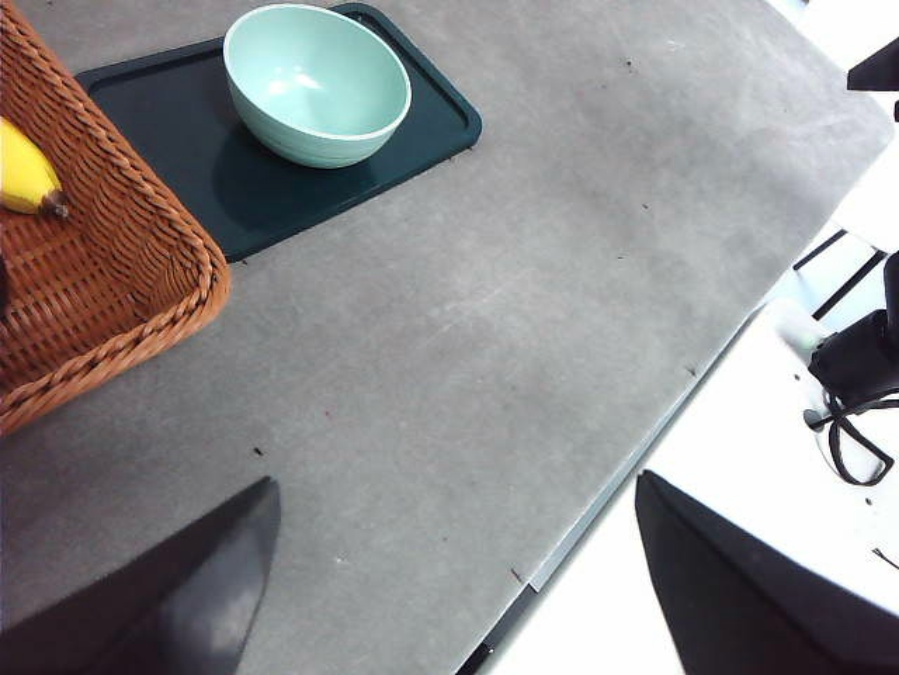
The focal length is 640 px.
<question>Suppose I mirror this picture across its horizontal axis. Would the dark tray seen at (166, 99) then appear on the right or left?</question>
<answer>Left</answer>
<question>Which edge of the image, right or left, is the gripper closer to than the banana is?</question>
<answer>Right</answer>
